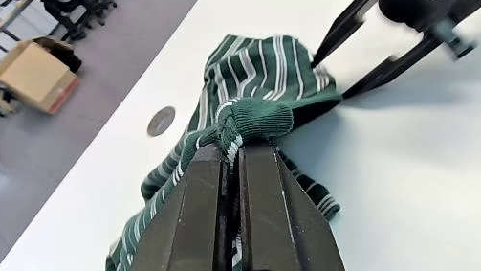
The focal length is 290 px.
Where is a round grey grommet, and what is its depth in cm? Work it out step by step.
Pixel: (163, 117)
Edges: (148, 134), (173, 109)
Span in pixels = sqrt((173 - 148)^2 + (134 - 109)^2) = 35 px
Physical span ≈ 5.3 cm
Distance = focal length * physical span / span in pixels = 290 * 5.3 / 35 = 43.9 cm
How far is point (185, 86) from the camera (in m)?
0.44
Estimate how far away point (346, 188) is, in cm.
23.0
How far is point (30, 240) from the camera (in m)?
0.44
